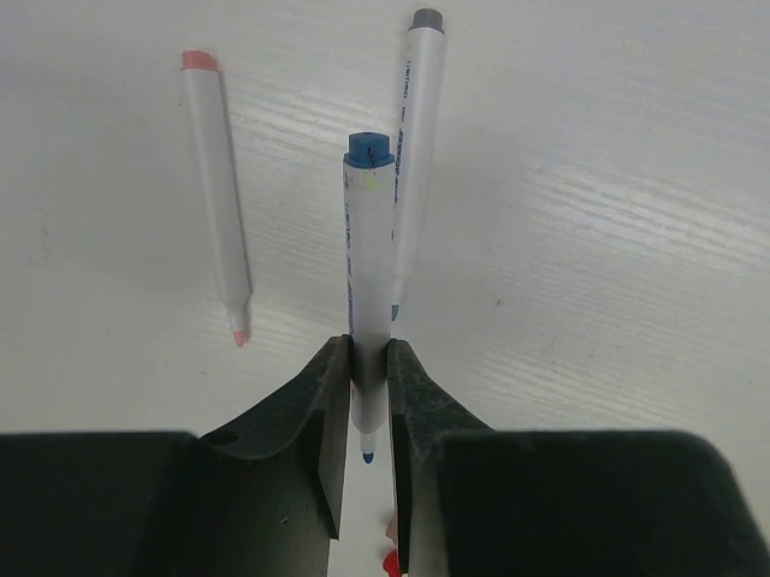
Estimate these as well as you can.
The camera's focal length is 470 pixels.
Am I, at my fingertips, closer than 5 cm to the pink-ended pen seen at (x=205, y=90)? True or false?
False

